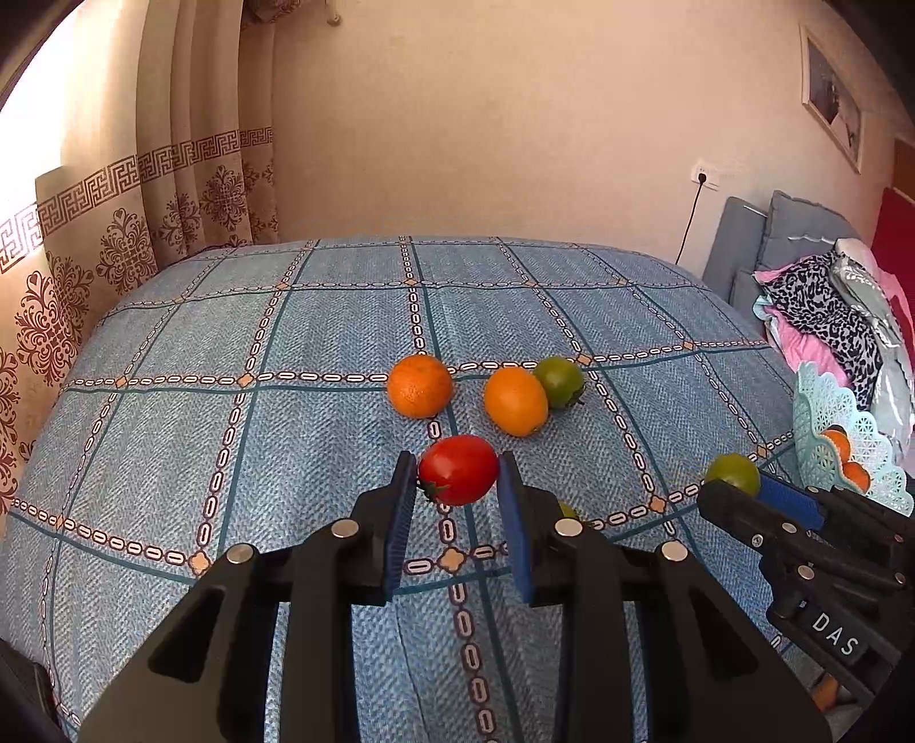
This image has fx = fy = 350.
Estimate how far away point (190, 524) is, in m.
0.131
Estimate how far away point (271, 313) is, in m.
0.267
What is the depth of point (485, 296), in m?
0.326
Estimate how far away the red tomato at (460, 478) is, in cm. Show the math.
Physical span ≈ 2.3 cm
Opposite edges: (452, 436), (465, 504)
Apparent span = √((465 - 452)² + (504 - 436)²) = 69 px
Depth = focal length · physical span / apparent span = 350 · 2.3 / 69 = 11.7 cm
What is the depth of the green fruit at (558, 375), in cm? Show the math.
Physical span ≈ 3.3 cm
Opposite edges: (549, 357), (572, 403)
Apparent span = √((572 - 549)² + (403 - 357)²) = 51 px
Depth = focal length · physical span / apparent span = 350 · 3.3 / 51 = 22.6 cm
